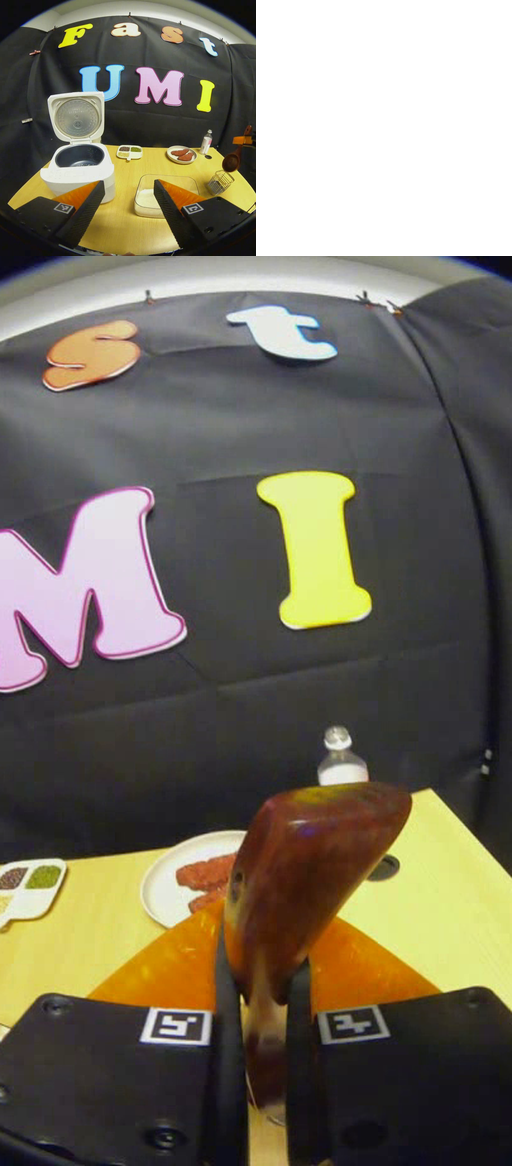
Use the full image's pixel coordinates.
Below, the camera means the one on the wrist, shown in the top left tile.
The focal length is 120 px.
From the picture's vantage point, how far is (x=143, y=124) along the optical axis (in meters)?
0.809

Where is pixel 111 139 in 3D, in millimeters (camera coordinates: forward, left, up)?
(847, 125, -102)

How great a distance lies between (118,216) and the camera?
0.885 ft

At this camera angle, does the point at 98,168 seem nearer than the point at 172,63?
Yes

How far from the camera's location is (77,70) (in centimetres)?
70.2

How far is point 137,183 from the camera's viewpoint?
0.449 m

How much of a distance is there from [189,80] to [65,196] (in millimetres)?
936

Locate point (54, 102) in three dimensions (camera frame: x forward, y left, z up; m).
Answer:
(0.389, 0.302, 0.120)

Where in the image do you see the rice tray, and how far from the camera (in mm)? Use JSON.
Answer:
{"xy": [148, 199], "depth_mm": 327}

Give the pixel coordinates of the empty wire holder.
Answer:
(220, 182)

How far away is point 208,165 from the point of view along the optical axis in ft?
1.689

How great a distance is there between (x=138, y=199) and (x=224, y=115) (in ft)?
3.367

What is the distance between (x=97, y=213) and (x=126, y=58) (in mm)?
991

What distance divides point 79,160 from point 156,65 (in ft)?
2.764

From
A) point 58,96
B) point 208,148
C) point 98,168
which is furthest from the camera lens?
point 208,148

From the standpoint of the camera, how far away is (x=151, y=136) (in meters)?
0.831

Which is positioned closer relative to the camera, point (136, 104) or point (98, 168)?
point (98, 168)

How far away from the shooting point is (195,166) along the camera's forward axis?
52.7cm

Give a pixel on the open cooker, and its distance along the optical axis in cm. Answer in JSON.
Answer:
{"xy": [77, 170], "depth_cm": 27.1}

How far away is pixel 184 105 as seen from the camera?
0.755 metres
